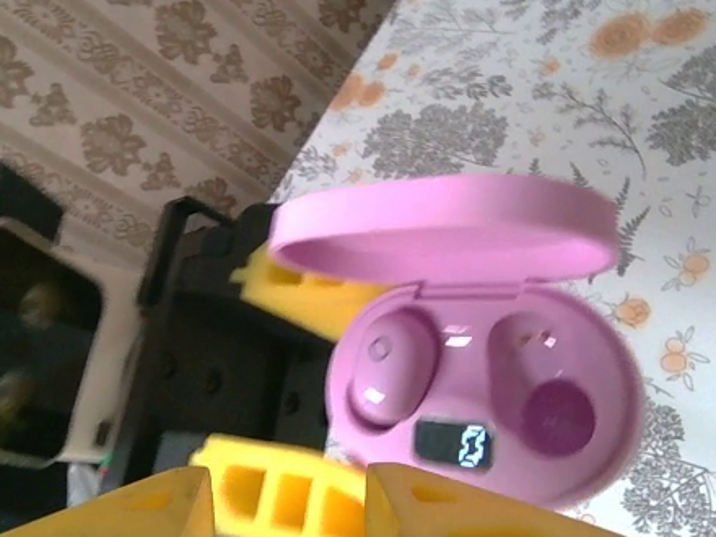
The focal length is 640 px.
Suppose the image is mirrored top-to-bottom; is the lid then positioned lower in it than the pink earbud @ 394,370?
=> yes
Pushing the case @ 477,375 rightward: does that bring it nearer the image centre?
=> no
